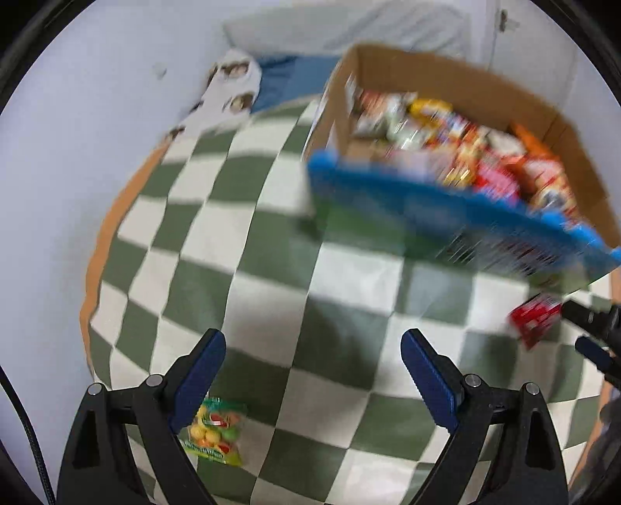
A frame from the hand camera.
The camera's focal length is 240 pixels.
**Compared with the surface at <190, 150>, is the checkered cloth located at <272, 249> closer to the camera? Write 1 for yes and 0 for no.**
1

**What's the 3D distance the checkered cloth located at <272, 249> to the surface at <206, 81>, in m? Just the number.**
1.34

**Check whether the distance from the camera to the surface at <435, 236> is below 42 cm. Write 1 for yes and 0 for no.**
1

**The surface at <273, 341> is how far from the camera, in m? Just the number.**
0.21

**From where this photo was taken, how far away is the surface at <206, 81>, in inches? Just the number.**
38

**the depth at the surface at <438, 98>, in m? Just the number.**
0.24

